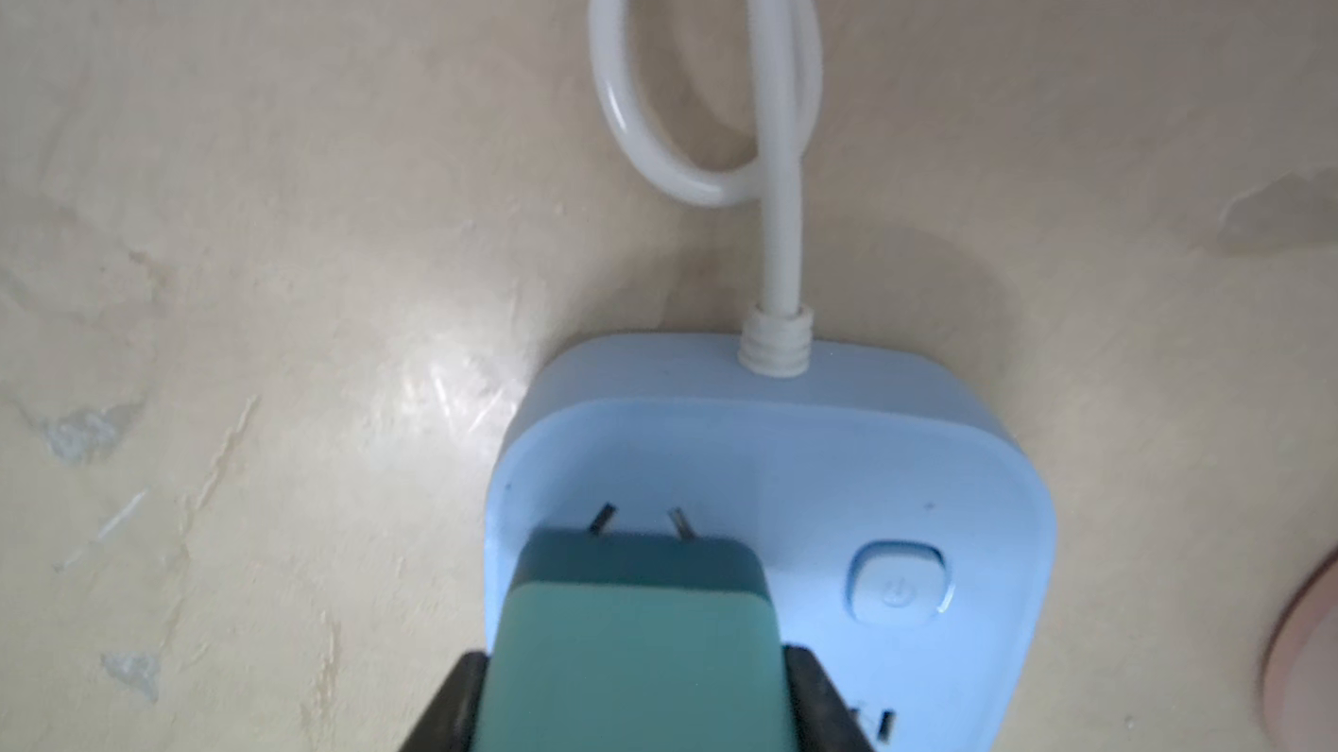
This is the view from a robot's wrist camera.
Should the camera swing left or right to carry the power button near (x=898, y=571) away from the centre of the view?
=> left
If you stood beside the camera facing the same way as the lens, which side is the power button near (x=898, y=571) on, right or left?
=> right
